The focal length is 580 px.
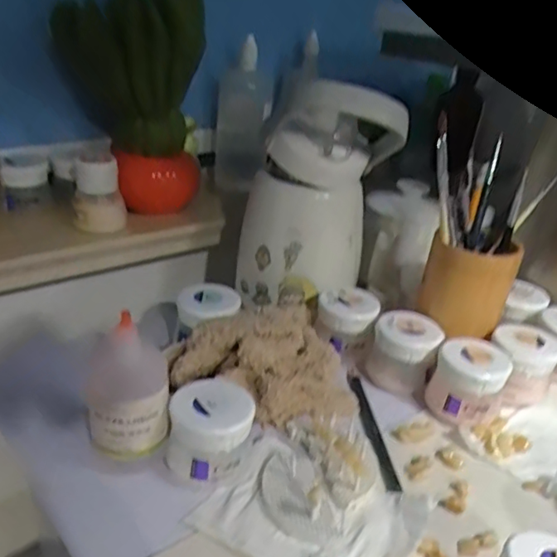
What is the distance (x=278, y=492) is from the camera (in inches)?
13.03

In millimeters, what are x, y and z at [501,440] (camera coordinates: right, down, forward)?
(158, 115, 401)

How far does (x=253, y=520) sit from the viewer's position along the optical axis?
323 millimetres

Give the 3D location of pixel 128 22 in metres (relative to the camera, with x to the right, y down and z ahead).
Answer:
(-0.124, -0.208, 0.496)

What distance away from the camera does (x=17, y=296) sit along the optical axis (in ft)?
1.749

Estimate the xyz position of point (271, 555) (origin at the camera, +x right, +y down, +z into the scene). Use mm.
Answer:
(-4, 151, 301)

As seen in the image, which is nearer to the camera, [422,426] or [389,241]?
[422,426]

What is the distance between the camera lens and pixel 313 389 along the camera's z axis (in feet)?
1.341

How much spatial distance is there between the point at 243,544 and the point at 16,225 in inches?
14.02

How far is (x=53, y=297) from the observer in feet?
1.839

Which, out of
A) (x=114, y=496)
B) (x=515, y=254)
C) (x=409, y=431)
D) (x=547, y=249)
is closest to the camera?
(x=114, y=496)

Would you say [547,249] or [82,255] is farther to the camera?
[547,249]

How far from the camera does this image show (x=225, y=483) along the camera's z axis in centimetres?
34.5

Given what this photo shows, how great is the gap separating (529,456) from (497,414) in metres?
0.041

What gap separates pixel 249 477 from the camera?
351mm

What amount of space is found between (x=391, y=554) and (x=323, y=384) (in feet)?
0.435

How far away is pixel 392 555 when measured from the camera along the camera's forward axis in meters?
0.304

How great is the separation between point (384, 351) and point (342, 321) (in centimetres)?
4.3

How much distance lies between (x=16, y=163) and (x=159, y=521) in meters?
0.373

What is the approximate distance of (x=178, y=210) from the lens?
60.9cm

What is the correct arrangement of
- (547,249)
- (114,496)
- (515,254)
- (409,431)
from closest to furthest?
(114,496)
(409,431)
(515,254)
(547,249)

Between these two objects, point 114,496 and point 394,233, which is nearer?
point 114,496

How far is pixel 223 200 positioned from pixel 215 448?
448mm
